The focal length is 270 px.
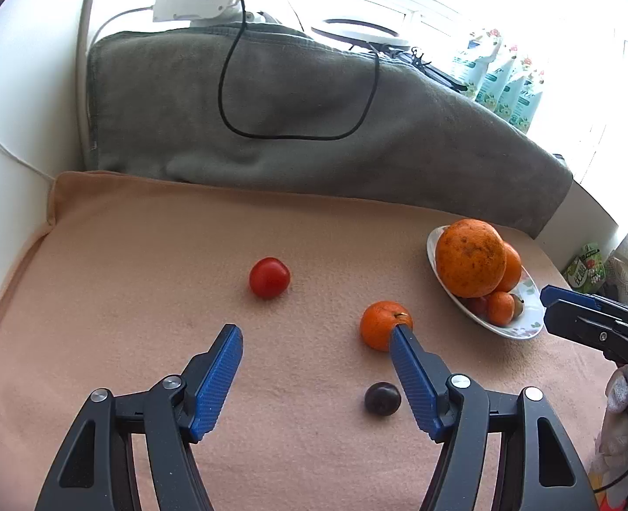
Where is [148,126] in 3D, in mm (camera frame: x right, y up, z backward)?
(-190, 148, -240)

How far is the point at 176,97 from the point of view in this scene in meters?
0.226

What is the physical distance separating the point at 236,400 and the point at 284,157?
0.238m

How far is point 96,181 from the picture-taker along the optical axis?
0.225 metres

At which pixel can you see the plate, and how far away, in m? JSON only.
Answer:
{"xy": [527, 317], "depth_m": 0.234}

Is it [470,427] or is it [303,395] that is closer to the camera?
[470,427]

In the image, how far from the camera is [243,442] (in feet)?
0.411

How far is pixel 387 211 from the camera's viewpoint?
1.112ft

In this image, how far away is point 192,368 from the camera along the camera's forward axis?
0.080 m

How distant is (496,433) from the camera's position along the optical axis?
0.474 ft

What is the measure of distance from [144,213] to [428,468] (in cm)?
34.0

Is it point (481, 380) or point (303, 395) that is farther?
point (481, 380)

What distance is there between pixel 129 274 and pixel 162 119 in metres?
0.176

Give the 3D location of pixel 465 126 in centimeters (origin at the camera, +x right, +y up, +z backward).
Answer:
(19.2, 16.4, -27.5)

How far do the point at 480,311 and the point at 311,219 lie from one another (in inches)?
8.23

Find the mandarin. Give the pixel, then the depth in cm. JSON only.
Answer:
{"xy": [382, 325], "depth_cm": 18.5}

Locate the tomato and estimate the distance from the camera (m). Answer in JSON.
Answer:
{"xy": [269, 277], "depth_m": 0.204}

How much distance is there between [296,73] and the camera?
0.219m

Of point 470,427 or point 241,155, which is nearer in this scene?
point 470,427

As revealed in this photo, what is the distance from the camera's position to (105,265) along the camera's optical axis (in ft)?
0.616
